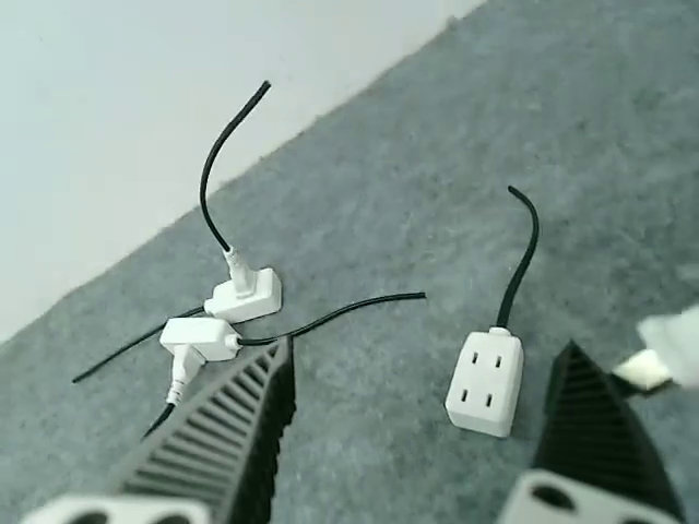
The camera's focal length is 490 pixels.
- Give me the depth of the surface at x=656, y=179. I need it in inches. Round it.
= 12
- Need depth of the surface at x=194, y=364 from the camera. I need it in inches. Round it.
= 13
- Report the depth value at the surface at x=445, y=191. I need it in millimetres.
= 377
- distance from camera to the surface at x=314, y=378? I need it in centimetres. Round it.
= 31
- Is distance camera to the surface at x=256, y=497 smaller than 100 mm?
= Yes
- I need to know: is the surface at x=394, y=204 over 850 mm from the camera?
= No
